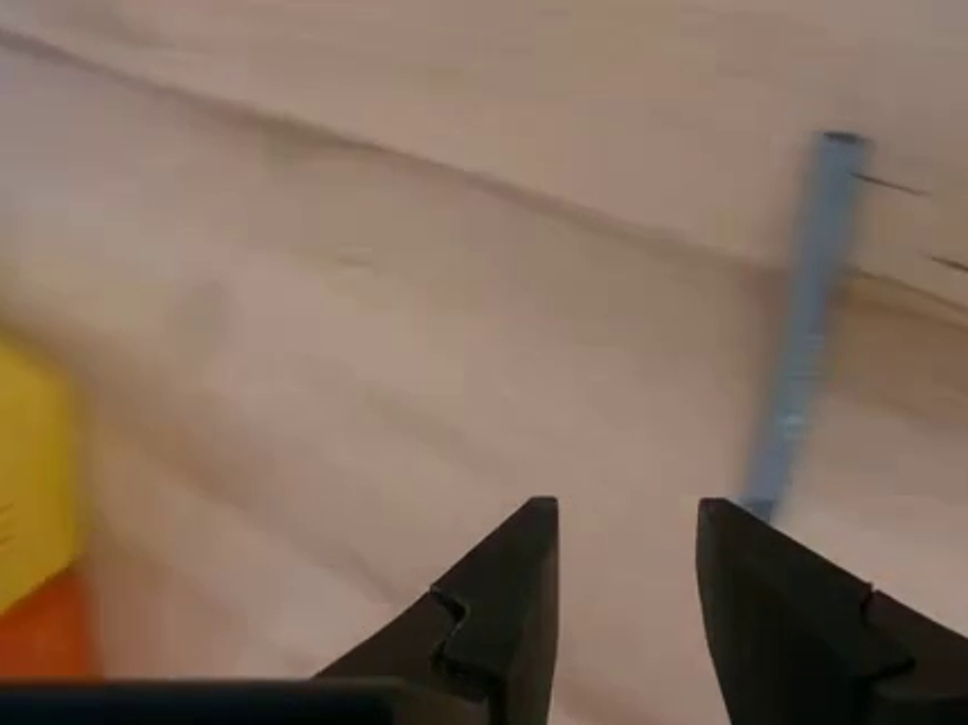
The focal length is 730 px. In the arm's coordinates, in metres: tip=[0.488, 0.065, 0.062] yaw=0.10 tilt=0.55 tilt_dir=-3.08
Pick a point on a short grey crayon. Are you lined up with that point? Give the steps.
Short grey crayon: at (798, 329)
Spot straight below the gripper: (758, 411)
Error right in the picture ≈ 0.007 m
Error up in the picture ≈ 0.018 m
Picture right, in the arm's axes = (cos(yaw), sin(yaw)) = (cos(0.10), sin(0.10)) = (0.995, 0.100)
Picture up, in the arm's axes = (-sin(yaw), cos(yaw)) = (-0.100, 0.995)
Move = error right × picture right + error up × picture up = 0.007 × (0.995, 0.100) + 0.018 × (-0.100, 0.995) = (0.005, 0.019) m
New position = tip + move = (0.488, 0.065) + (0.005, 0.019) = (0.493, 0.084) m
Length of the move = √(0.005² + 0.019²) = 0.01965 m
Lined up (within 0.02 m)? 0.01965 < 0.02, so yes
